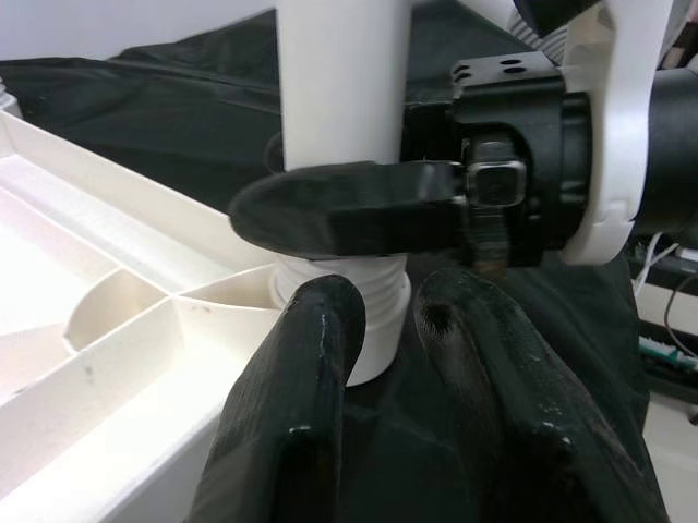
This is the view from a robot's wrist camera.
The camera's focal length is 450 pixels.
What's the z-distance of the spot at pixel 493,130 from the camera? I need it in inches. 4.5 in
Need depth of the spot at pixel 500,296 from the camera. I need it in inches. 3.1 in
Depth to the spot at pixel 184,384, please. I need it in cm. 14.8 cm
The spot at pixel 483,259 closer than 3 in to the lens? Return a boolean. false
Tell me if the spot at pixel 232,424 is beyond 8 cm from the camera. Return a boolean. false
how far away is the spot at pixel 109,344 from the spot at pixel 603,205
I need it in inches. 5.7 in
